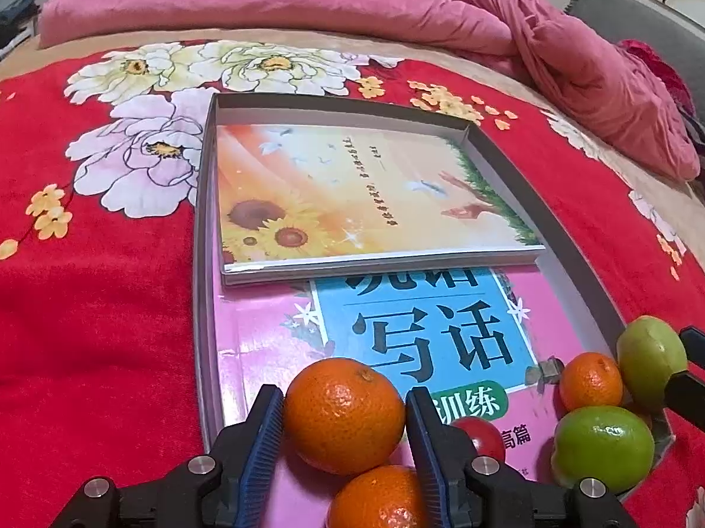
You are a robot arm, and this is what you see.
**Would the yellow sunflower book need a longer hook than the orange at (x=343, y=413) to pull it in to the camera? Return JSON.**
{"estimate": "yes"}

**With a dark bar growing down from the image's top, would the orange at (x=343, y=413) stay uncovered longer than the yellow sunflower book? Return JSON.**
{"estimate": "yes"}

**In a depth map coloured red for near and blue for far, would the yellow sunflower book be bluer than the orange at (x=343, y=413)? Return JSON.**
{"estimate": "yes"}

